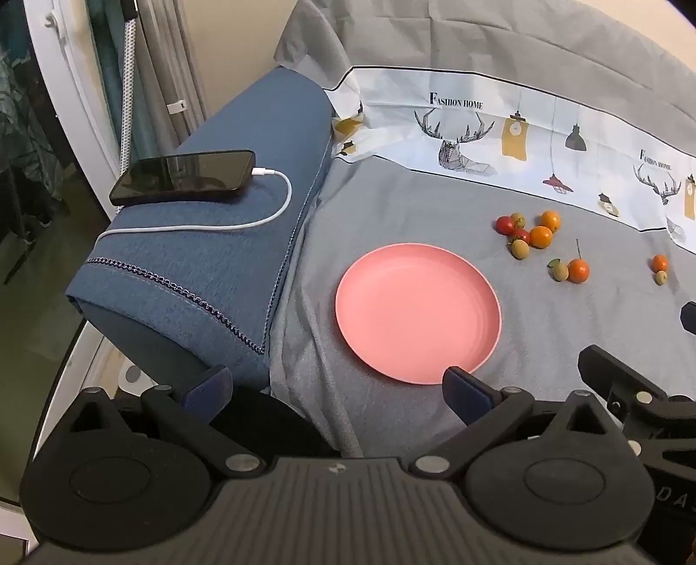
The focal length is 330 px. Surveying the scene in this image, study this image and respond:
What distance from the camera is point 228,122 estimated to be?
1.324 ft

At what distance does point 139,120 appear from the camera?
0.607m

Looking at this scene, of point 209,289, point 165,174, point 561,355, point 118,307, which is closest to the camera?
point 118,307

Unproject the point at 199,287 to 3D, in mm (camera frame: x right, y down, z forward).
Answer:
(-115, -2, 248)

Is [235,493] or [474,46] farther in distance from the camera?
[474,46]

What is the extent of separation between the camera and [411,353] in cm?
35.1

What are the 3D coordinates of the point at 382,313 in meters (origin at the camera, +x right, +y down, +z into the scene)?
(0.050, 0.027, 0.382)

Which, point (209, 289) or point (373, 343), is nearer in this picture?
point (209, 289)

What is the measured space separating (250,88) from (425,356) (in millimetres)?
549

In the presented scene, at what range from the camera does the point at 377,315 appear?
0.381m

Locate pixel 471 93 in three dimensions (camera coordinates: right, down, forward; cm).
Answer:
(28.8, -43.1, 56.9)

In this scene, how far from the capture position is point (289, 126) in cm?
43.4

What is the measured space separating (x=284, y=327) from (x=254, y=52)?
86.1 cm

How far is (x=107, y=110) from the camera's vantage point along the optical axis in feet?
1.973

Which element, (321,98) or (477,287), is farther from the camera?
(321,98)

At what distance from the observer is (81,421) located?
0.066 m

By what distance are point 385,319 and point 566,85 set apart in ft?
2.280

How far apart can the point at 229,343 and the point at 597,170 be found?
83.8 centimetres

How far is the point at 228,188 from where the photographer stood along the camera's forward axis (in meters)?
0.284

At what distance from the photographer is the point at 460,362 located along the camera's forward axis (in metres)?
0.337

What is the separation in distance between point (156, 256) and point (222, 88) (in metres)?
0.895

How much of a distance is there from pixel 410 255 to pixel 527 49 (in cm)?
57.2

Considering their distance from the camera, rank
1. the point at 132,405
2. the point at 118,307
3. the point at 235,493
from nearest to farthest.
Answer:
the point at 235,493
the point at 132,405
the point at 118,307
